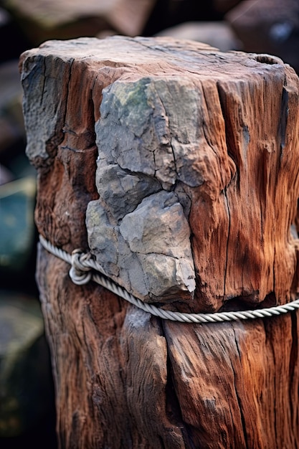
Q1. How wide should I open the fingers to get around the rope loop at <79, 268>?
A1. 0.023 meters

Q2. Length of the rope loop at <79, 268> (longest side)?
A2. 0.042 meters

